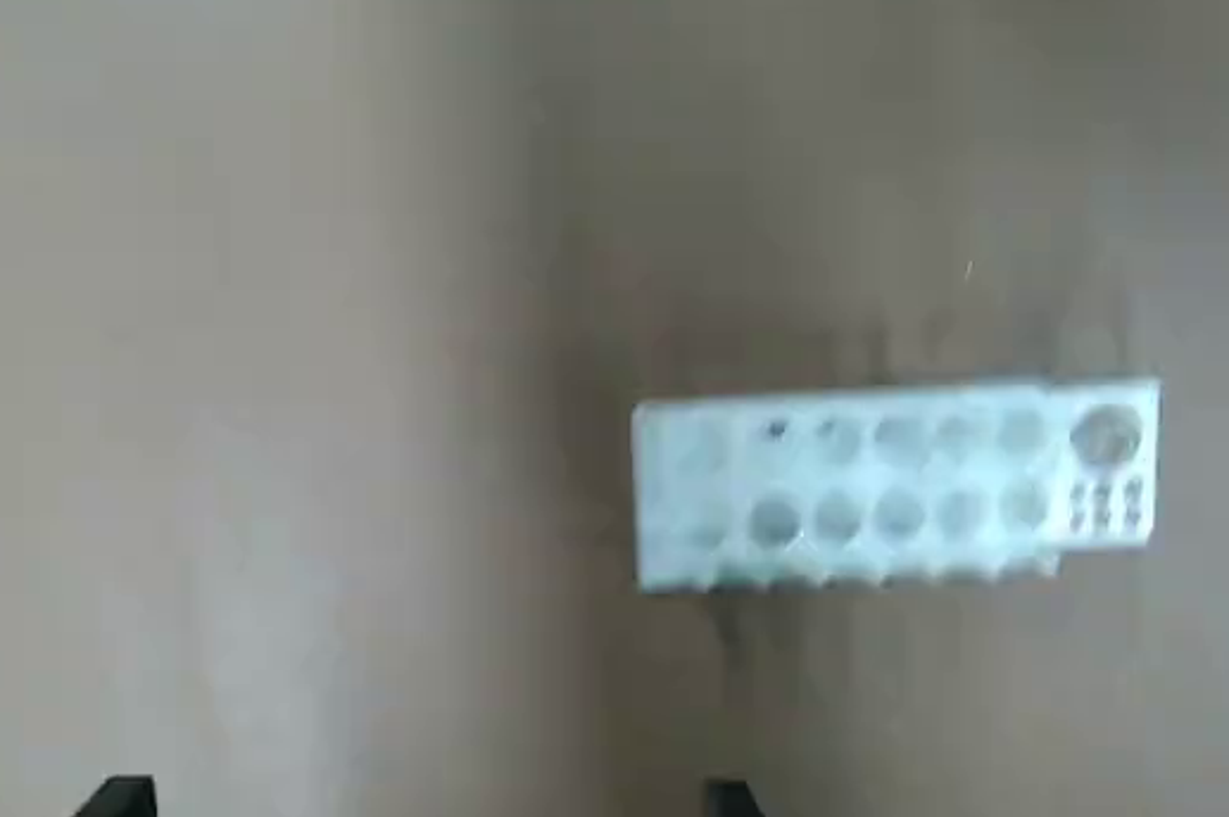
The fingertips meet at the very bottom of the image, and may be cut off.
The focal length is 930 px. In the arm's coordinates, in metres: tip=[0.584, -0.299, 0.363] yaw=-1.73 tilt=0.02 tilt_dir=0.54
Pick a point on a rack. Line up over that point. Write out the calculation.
Rack: pixel (897, 495)
Where the gripper would land: (488, 510)
Error right in the picture ≈ 0.184 m
Error up in the picture ≈ 0.019 m
Picture right, in the arm's axes = (cos(yaw), sin(yaw)) = (cos(-1.73), sin(-1.73)) = (-0.159, -0.987)
Picture up, in the arm's axes = (-sin(yaw), cos(yaw)) = (0.987, -0.159)
Move = error right × picture right + error up × picture up = 0.184 × (-0.159, -0.987) + 0.019 × (0.987, -0.159) = (-0.011, -0.185) m
Target = tip + move = (0.584, -0.299) + (-0.011, -0.185) = (0.573, -0.484) m
Length of the move = √((-0.011)² + (-0.185)²) = 0.185 m
Already lined up (within 0.02 m)? 0.185 ≥ 0.02, so no
